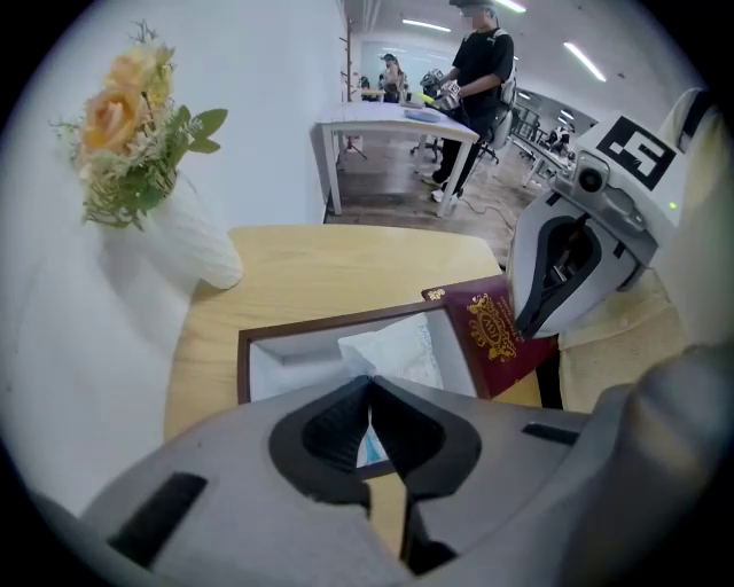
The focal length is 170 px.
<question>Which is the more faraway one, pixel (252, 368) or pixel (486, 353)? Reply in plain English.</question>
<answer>The farther one is pixel (486, 353).</answer>
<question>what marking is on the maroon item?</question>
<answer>It has a gold ornate emblem with lettering on it.</answer>
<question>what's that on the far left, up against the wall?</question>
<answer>It's a white vase holding peach-coloured flowers and green leaves.</answer>
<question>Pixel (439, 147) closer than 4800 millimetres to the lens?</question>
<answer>Yes.</answer>
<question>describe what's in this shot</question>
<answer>A gripper is over an open box with a white packet inside on a wooden table, with a vase of flowers to the left, a second gripper to the right, and people in a workspace behind.</answer>
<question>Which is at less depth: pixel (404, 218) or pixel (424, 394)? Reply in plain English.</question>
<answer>Pixel (424, 394).</answer>
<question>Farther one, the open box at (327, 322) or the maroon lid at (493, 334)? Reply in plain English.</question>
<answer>The maroon lid sits farther back.</answer>
